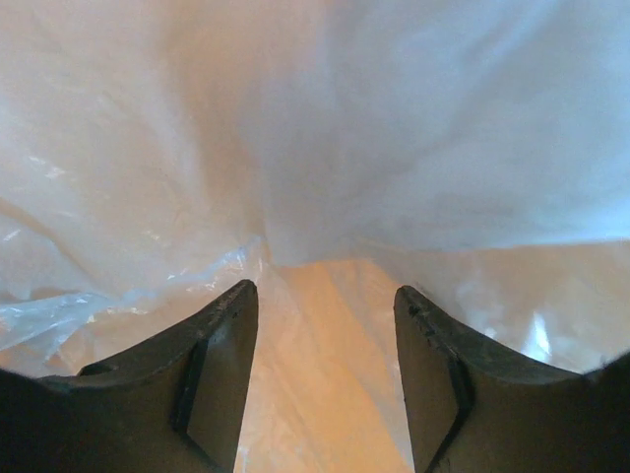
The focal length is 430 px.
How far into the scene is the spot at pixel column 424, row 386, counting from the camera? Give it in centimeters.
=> 9.7 centimeters
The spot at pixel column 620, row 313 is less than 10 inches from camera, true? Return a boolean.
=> true
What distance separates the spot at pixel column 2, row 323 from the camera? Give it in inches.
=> 7.2 inches
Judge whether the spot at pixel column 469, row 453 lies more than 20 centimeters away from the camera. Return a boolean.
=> false
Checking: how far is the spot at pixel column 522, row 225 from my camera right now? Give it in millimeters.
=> 154 millimeters
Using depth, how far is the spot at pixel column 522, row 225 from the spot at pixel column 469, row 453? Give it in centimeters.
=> 10.7 centimeters
